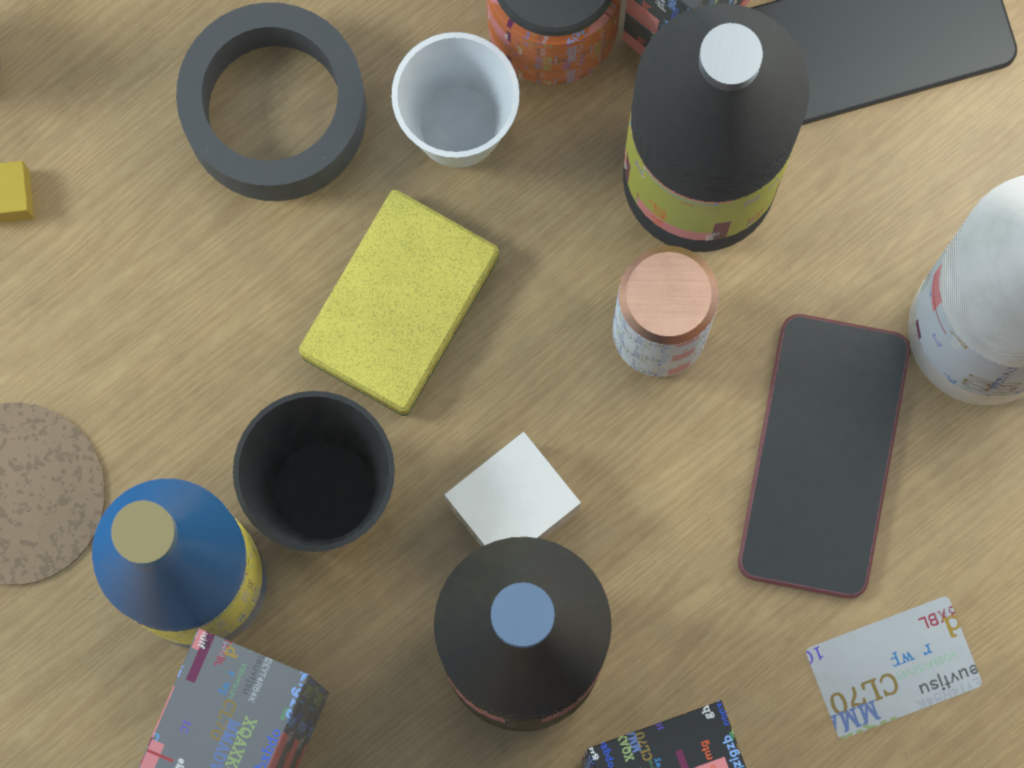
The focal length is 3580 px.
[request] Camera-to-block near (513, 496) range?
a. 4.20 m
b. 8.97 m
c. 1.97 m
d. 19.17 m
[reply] c.
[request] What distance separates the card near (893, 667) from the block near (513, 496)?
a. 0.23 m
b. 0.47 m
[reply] a.
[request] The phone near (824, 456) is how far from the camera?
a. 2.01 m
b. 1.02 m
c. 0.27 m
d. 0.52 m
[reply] a.
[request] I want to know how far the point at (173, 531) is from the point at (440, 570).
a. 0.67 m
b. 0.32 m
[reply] b.
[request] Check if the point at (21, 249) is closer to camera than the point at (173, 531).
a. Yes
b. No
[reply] b.
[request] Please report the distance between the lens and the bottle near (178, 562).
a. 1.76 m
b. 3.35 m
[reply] a.
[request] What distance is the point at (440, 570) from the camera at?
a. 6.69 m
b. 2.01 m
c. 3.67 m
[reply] b.
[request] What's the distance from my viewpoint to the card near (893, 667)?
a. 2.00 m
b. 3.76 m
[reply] a.
